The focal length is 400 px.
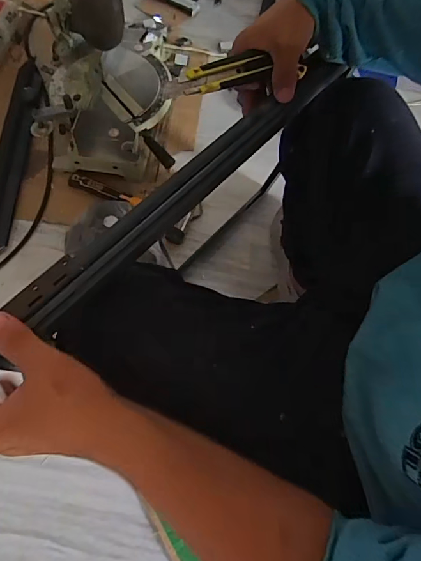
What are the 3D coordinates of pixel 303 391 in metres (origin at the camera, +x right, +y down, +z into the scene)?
(0.080, 0.091, 0.400)

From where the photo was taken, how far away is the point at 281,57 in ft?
1.24

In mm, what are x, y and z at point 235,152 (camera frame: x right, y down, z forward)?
(24, -131, 388)

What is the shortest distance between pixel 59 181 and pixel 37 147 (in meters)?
0.13

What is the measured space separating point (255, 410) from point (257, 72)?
1.068 ft

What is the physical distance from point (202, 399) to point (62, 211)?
0.67 m

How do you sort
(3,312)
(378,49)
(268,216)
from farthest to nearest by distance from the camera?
(268,216) > (378,49) > (3,312)

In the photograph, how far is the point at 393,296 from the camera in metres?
0.40

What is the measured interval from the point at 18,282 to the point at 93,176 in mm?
282

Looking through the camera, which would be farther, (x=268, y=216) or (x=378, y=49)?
(x=268, y=216)

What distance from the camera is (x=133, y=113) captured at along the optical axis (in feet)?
3.05

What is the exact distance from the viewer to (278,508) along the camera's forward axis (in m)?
0.33

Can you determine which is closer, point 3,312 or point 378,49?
point 3,312

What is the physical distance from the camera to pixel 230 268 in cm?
89.7

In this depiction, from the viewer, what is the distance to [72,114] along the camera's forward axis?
813 mm

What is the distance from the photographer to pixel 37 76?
100.0cm

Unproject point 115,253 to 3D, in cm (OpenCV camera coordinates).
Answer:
(-8.2, -2.7, 34.3)

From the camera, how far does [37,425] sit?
29.0 centimetres

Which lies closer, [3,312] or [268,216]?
[3,312]

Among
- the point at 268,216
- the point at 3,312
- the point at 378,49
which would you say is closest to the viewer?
the point at 3,312

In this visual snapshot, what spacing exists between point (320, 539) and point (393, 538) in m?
0.06

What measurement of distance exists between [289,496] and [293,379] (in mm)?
89

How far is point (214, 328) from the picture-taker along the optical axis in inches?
15.66
